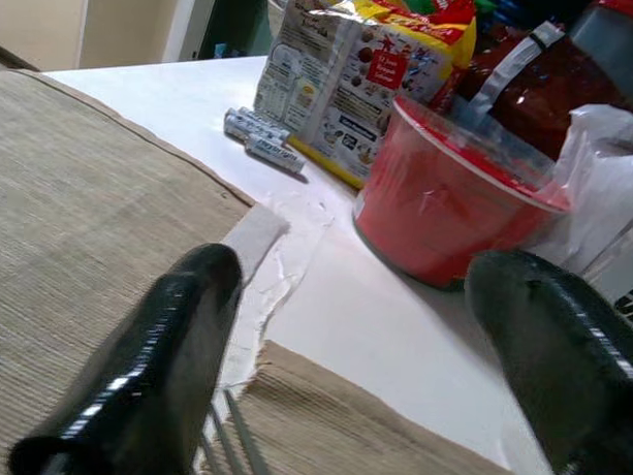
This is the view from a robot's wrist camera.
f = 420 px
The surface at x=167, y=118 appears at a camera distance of 298 millimetres.
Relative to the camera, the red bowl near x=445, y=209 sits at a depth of 245 millimetres.
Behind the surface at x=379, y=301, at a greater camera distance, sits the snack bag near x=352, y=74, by 81 millimetres.
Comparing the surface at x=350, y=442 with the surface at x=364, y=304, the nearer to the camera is the surface at x=350, y=442.
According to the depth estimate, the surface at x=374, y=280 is 256 millimetres from the camera.
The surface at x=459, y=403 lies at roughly 201 millimetres from the camera.
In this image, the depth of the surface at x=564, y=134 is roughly 303 millimetres.
